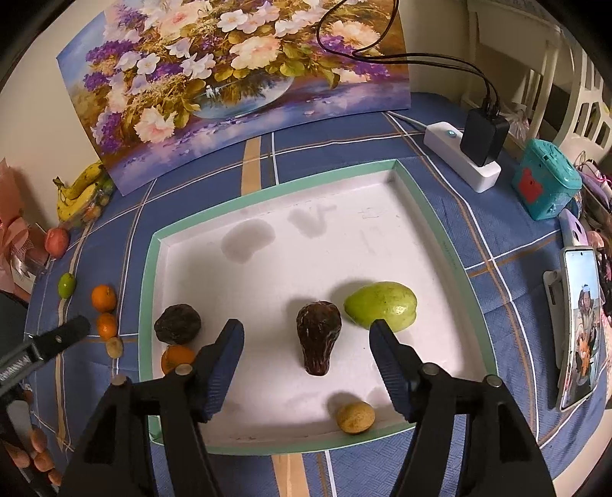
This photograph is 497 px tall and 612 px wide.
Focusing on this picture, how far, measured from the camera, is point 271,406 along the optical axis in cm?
16.2

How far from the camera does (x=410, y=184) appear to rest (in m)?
0.206

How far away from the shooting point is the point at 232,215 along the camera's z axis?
0.244 m

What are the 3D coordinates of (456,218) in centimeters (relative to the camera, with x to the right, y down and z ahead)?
(16.0, -4.6, 20.7)

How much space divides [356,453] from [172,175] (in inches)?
18.07

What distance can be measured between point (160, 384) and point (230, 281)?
0.526 ft

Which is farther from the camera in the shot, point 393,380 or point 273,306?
point 273,306

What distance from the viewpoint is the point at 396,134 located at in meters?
0.291

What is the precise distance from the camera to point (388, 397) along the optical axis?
15.0cm

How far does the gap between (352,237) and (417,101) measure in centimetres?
36.0

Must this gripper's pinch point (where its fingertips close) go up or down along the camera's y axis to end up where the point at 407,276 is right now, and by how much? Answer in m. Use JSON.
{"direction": "up", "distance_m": 0.024}

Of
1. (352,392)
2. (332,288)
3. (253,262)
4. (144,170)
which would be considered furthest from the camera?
(144,170)

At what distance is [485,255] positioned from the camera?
0.184m

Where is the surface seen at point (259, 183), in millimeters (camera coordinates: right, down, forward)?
(-55, -96, 271)

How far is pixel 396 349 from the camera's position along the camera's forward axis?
84mm

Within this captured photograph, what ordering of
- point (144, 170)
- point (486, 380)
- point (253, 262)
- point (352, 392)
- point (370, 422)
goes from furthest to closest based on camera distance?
point (144, 170) > point (253, 262) > point (352, 392) > point (370, 422) > point (486, 380)

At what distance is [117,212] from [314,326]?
440 mm

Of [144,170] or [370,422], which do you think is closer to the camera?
[370,422]

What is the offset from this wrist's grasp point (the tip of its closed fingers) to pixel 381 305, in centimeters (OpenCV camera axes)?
(5.0, -0.8, 2.0)

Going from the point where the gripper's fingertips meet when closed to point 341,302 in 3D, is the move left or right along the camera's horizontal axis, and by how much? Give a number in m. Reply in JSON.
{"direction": "right", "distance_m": 0.029}

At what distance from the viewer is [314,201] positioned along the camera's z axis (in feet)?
0.803

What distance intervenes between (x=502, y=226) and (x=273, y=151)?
1.034ft

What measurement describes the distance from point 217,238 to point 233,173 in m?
0.110

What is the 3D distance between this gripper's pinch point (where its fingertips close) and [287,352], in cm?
6.4

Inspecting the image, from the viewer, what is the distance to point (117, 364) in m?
0.200

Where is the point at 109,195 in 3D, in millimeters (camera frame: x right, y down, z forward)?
(-443, -151, 380)

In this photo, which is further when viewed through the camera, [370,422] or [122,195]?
[122,195]
